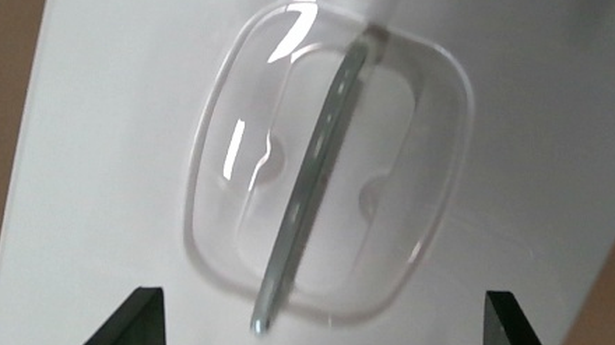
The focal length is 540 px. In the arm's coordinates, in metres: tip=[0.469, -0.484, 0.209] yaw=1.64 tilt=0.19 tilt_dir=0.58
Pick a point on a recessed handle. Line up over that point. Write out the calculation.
Recessed handle: pixel (308, 189)
Going straight down, the gripper lands at: (320, 188)
Error right in the image ~ -0.006 m
Error up in the image ~ 0.000 m
Image right, in the arm's axes = (cos(yaw), sin(yaw)) = (cos(1.64), sin(1.64)) = (-0.069, 0.998)
Image up, in the arm's axes = (-sin(yaw), cos(yaw)) = (-0.998, -0.069)
Move = error right * image right + error up * image up = -0.006 * (-0.069, 0.998) + 0.000 * (-0.998, -0.069) = (0.000, -0.006) m
New position = tip + move = (0.469, -0.484) + (0.000, -0.006) = (0.469, -0.490) m
Length of the move = sqrt(0.000**2 + (-0.006)**2) = 0.006 m
Lined up before the move (within 0.02 m)? 0.006 < 0.02, so yes
